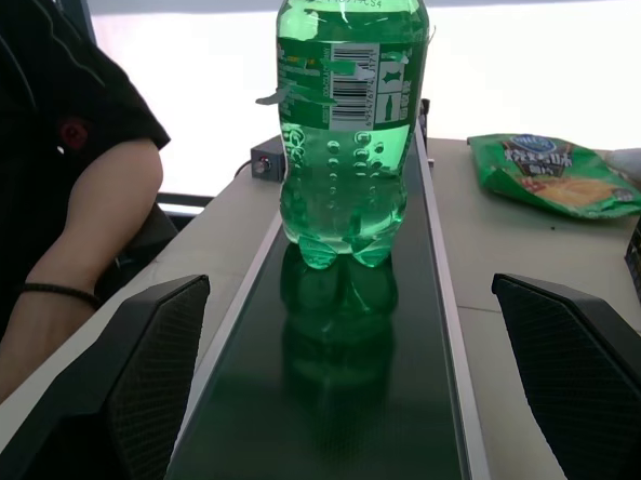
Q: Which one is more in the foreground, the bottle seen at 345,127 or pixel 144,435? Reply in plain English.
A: Going with pixel 144,435.
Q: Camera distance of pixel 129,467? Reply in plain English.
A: I'd say 60 mm.
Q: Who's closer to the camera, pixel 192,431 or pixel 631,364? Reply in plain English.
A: Pixel 631,364, it seems.
